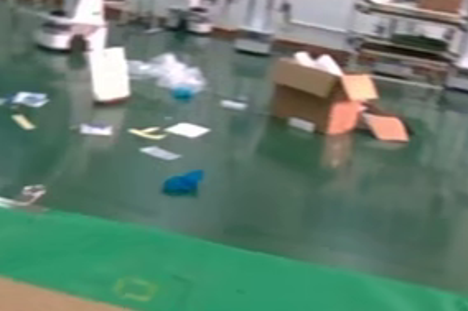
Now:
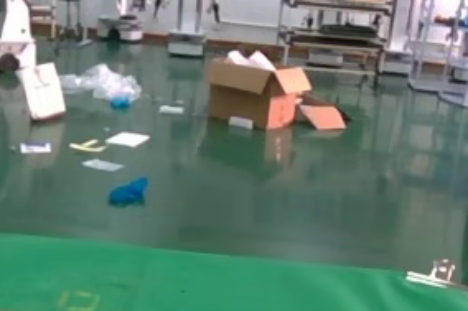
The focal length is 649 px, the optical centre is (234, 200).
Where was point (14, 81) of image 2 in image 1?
[81, 62]
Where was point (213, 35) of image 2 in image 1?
[281, 34]
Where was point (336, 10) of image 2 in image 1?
[409, 20]
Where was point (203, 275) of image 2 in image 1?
[262, 277]
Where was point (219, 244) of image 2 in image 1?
[268, 244]
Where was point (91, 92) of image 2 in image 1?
[155, 80]
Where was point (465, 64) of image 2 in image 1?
out of view
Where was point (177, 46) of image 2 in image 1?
[244, 43]
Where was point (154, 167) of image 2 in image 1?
[210, 160]
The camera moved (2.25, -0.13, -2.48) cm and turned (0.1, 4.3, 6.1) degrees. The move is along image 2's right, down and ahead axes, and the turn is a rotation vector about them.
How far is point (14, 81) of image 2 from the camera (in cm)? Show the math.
Same point in image 1: (81, 62)
Lens distortion: small
With the camera's turn undone = (81, 62) rotated by (-0.1, -4.3, -6.1) degrees = (15, 80)
Disparity in x = 15 - 14 = 1 px, too small to triangulate
Depth ≈ 497.7 cm
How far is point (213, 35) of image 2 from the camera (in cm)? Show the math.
Same point in image 1: (281, 34)
Lens distortion: small
With the camera's turn undone = (281, 34) rotated by (-0.1, -4.3, -6.1) degrees = (214, 34)
Disparity in x = 214 - 213 = 1 px, too small to triangulate
Depth ≈ 650.3 cm
